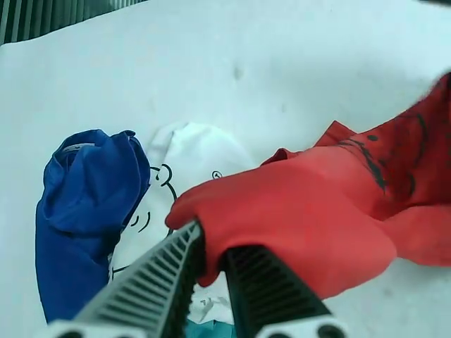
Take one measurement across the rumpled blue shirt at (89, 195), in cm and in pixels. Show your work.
Real size ≈ 18.6 cm
Opposite edges: (42, 306), (115, 135)
Size in the image = √((115 − 42)² + (306 − 135)²) = 186 px
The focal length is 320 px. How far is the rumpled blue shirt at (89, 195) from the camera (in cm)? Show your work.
Distance = focal length × real size / size in the image = 320 × 18.6 / 186 = 32.0 cm
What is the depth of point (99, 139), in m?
0.379
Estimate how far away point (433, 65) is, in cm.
31.8
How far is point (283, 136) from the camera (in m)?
0.344
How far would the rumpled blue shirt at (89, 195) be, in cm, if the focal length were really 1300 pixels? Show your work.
Distance = focal length × real size / size in the image = 1300 × 18.6 / 186 = 130.0 cm
